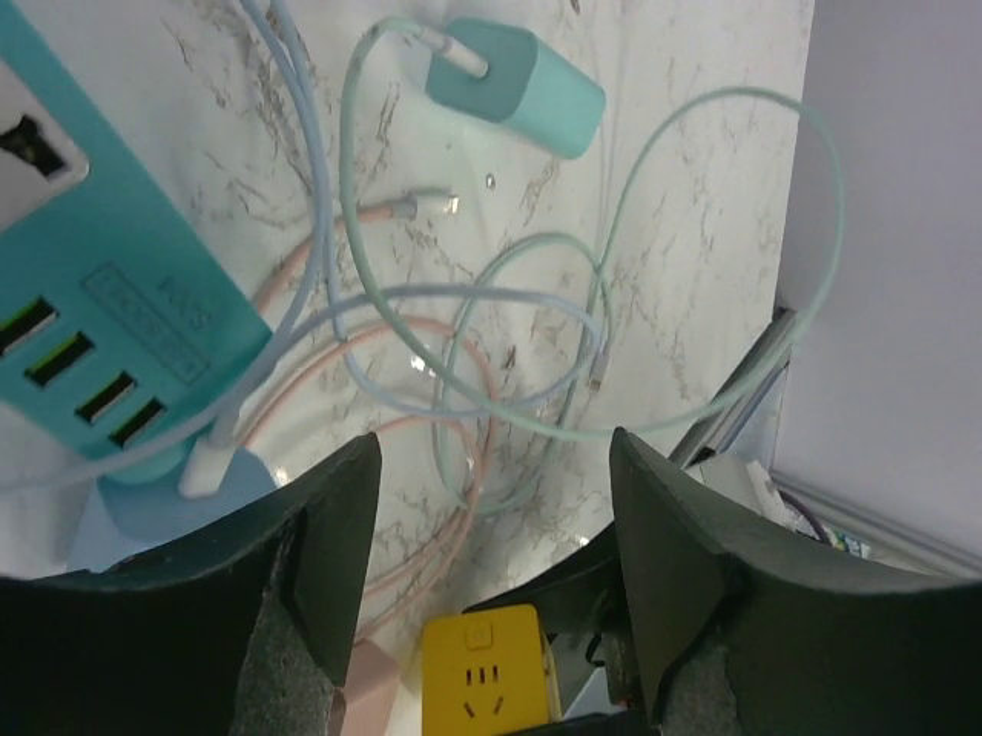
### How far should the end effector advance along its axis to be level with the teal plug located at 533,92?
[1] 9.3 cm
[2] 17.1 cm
[1]

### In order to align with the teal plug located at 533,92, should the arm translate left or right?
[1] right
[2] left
[1]

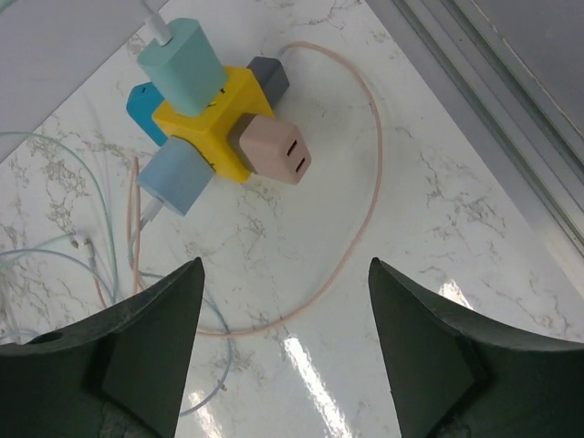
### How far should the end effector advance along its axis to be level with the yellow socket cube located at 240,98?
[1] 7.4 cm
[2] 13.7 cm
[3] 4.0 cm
[2]

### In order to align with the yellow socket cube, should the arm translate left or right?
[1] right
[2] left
[2]

